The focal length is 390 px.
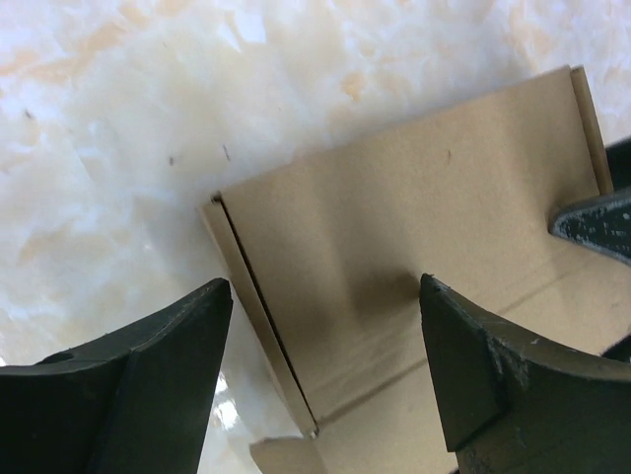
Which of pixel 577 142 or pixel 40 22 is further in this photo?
pixel 577 142

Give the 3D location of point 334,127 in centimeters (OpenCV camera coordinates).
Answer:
(0.7, -5.5, 19.3)

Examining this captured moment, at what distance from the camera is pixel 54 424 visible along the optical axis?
0.057m

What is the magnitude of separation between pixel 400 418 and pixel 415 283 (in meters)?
0.052

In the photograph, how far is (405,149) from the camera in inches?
5.79

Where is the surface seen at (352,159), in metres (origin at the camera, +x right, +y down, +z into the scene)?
(0.012, -0.028, 0.140)

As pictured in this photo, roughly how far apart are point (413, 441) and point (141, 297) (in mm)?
126

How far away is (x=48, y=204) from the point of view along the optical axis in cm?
15.1

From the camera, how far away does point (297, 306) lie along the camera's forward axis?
0.436 ft

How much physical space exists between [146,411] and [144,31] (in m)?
0.153

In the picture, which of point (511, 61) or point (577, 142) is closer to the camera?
point (577, 142)

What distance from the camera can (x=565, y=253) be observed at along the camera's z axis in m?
0.179

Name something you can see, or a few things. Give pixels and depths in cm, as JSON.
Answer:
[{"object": "paper box", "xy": [394, 238], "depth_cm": 14.6}]

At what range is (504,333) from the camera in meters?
0.089

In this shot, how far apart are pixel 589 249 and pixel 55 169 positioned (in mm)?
240

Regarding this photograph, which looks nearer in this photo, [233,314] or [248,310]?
[248,310]

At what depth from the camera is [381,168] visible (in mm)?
144

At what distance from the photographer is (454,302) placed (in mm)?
113
